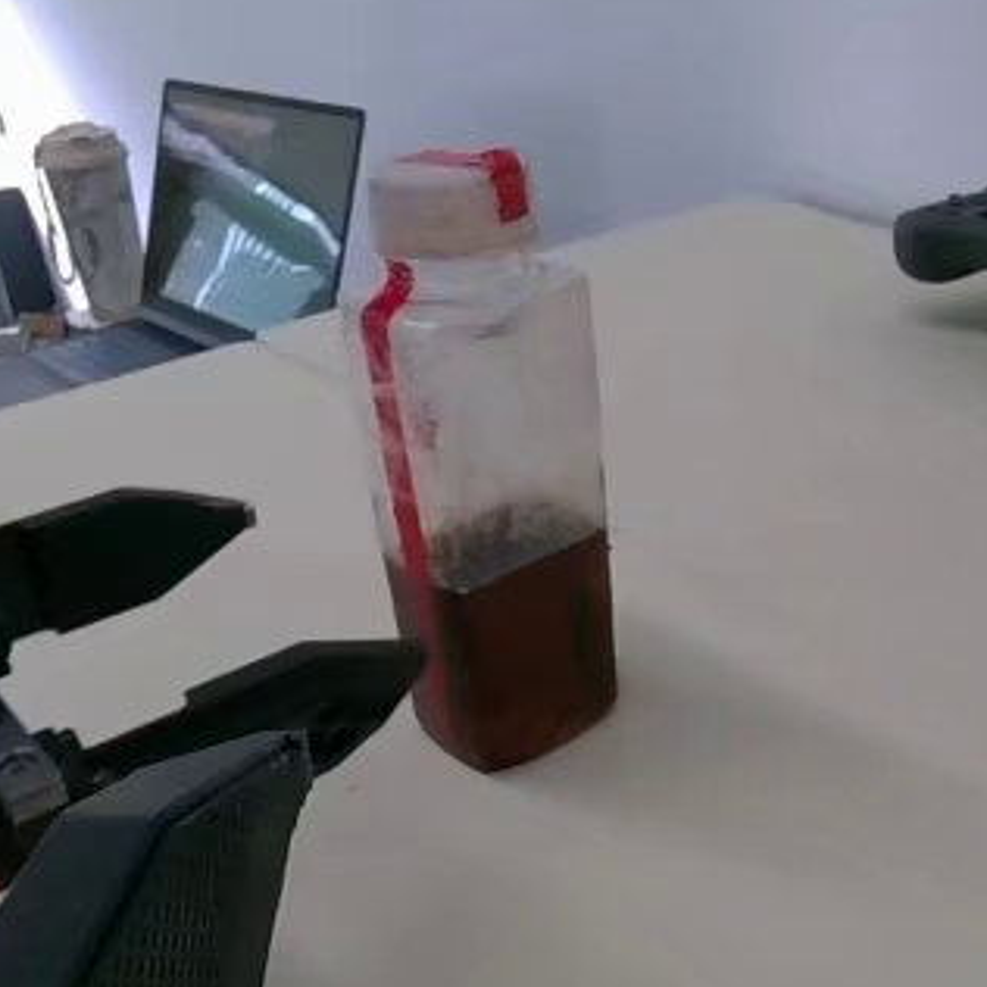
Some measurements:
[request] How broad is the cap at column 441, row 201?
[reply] 25 millimeters
